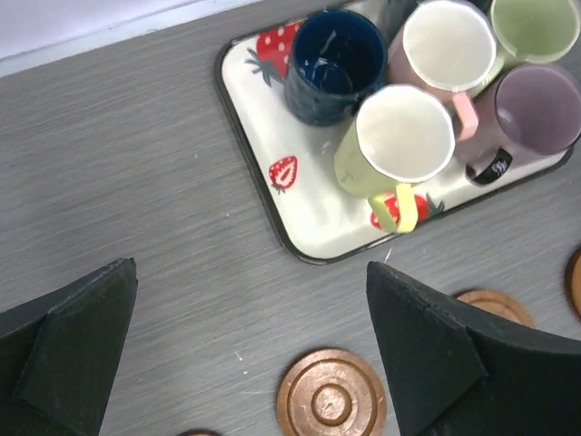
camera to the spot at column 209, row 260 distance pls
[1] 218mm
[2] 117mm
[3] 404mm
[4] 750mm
[3]
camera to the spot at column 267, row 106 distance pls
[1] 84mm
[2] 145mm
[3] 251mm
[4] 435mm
[4]
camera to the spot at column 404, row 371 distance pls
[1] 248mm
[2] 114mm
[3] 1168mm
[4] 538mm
[2]
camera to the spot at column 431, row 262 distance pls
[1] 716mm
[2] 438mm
[2]
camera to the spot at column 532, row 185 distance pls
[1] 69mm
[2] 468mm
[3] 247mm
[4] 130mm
[2]
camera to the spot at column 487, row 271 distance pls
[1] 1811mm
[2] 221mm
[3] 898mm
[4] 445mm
[4]
